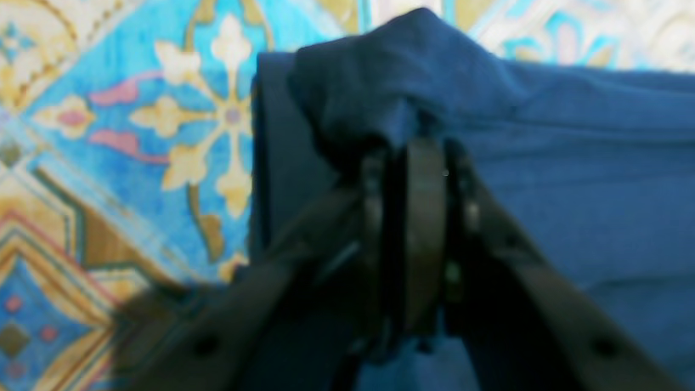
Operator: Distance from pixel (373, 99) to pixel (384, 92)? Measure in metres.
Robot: 0.003
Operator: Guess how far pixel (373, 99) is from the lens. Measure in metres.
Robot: 0.113
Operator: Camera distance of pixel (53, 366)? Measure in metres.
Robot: 0.151
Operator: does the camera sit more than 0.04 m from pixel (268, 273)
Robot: Yep.
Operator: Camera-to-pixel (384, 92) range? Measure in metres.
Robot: 0.113
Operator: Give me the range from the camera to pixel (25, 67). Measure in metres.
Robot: 0.157
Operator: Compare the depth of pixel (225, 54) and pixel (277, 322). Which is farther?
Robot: pixel (225, 54)
